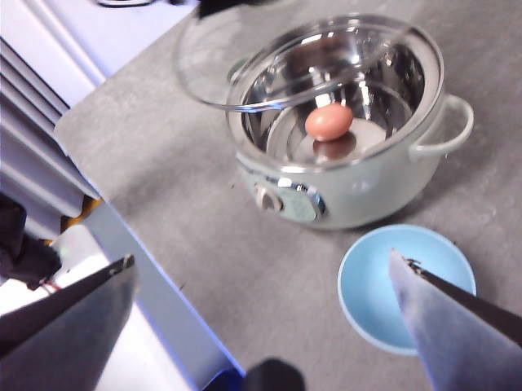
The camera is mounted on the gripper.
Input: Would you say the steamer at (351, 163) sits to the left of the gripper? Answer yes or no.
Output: No
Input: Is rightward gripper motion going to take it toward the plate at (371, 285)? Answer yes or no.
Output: Yes
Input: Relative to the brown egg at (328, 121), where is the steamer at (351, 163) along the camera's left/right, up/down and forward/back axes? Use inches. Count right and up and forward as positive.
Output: [0.2, -2.2, -3.8]
